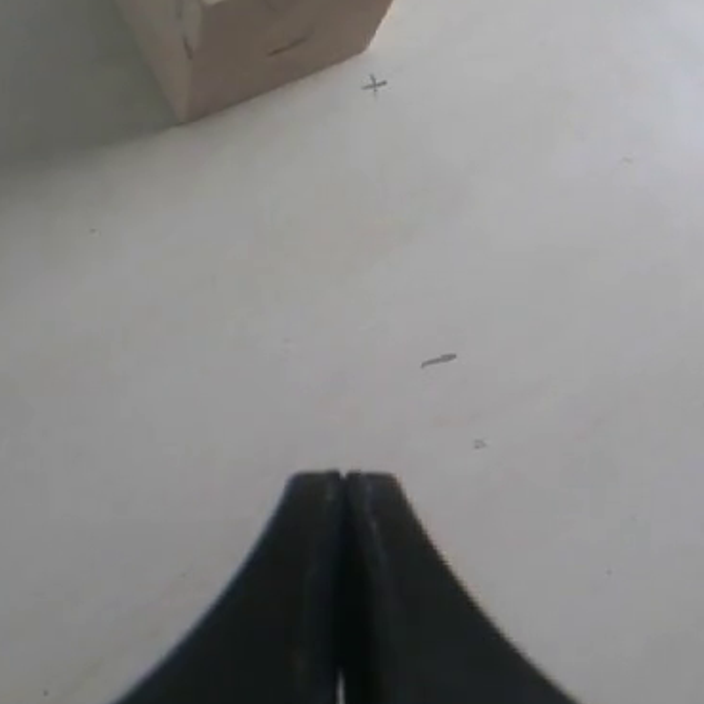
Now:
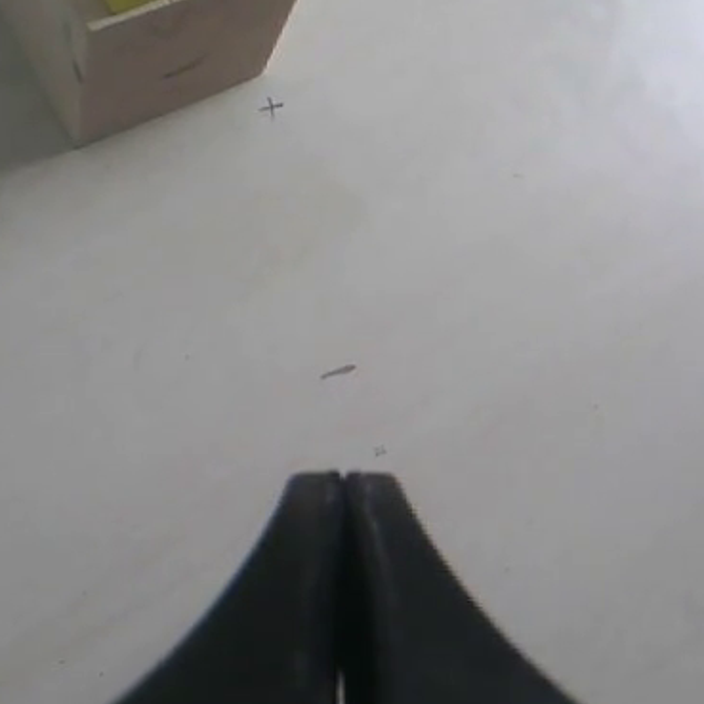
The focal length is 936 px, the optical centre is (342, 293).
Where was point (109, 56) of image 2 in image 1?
[220, 31]
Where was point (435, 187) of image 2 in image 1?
[542, 171]
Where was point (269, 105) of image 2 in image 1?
[373, 83]
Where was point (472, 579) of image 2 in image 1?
[572, 578]
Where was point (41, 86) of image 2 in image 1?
[145, 62]
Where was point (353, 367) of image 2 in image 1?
[453, 356]
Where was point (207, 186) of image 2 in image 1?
[308, 166]
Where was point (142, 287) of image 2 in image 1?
[241, 267]
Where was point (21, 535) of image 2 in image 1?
[121, 513]
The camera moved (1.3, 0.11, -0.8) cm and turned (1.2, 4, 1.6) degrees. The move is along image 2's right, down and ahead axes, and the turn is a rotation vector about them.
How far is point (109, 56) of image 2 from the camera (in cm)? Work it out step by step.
In image 1: (220, 31)
Lens distortion: small
With the camera's turn undone = (220, 31) rotated by (-1.2, -4, -1.6) degrees = (147, 53)
Disparity in x = 147 - 109 = 38 px
Pixels from centre = 147 - 342 = -195 px
Depth = (focal length * move right - pixels from centre * move ahead) / disparity = (936 * 1.3 - (-195) * (-0.8)) / 38 = (1216.8 - 156) / 38 = 1060.8 / 38 = 27.9 cm
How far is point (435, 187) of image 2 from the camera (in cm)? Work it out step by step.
In image 1: (542, 171)
Lens distortion: small
With the camera's turn undone = (542, 171) rotated by (-1.2, -4, -1.6) degrees = (471, 188)
Disparity in x = 471 - 435 = 36 px
Pixels from centre = 471 - 342 = 129 px
Depth = (focal length * move right - pixels from centre * move ahead) / disparity = (936 * 1.3 - 129 * (-0.8)) / 36 = (1216.8 - (-103.2)) / 36 = 1320 / 36 = 36.7 cm
